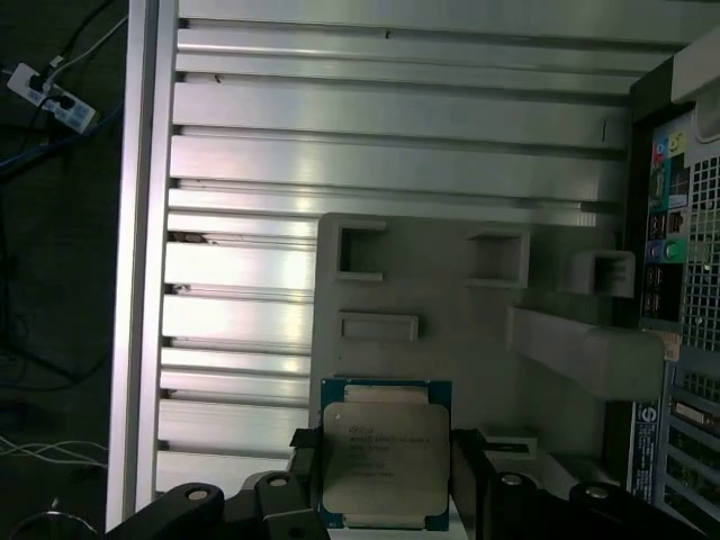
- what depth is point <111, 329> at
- 114.6 centimetres
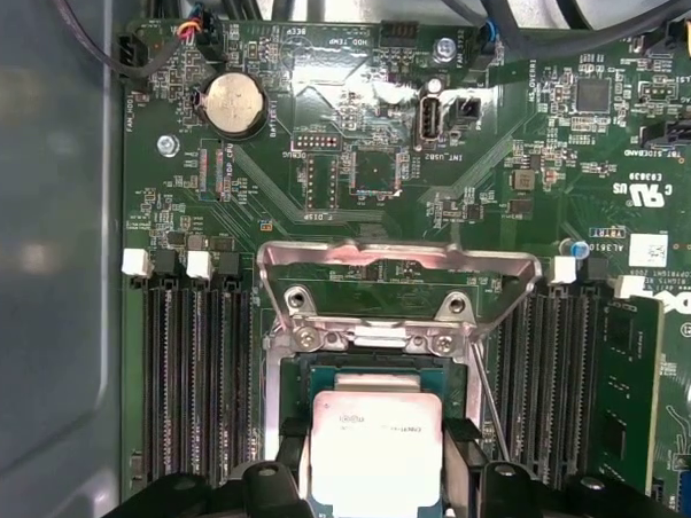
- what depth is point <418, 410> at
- 14.6 centimetres
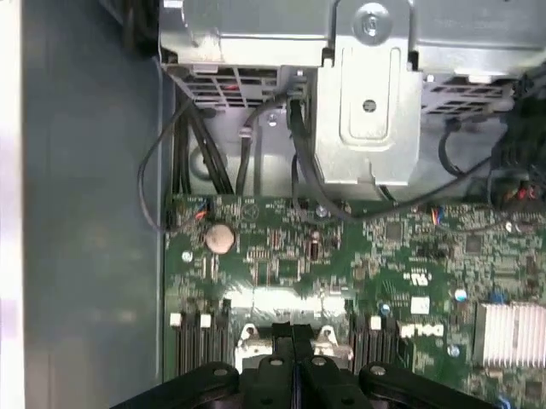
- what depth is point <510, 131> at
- 18.6 centimetres
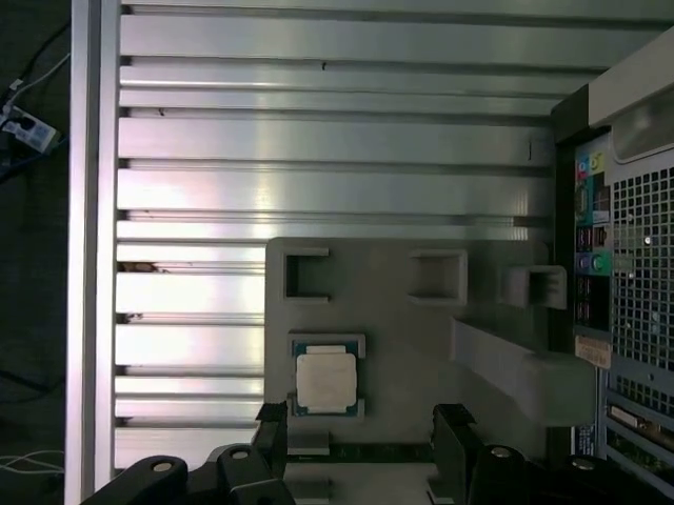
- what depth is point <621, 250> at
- 26.0 centimetres
